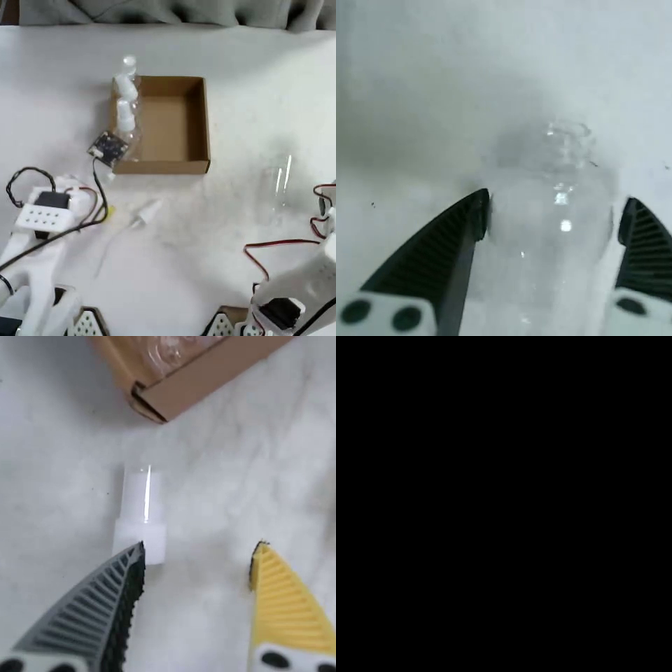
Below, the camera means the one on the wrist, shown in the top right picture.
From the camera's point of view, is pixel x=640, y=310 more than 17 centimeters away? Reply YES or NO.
NO
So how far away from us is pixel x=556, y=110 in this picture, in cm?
About 12.0 centimeters
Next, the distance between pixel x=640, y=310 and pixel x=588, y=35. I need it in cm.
About 8.6 centimeters
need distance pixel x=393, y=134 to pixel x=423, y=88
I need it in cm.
About 2.3 centimeters
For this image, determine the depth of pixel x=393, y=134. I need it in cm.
About 12.6 centimeters
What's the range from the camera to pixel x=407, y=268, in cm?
About 9.3 centimeters
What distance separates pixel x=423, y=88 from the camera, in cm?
About 11.8 centimeters
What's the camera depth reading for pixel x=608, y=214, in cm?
About 13.6 centimeters
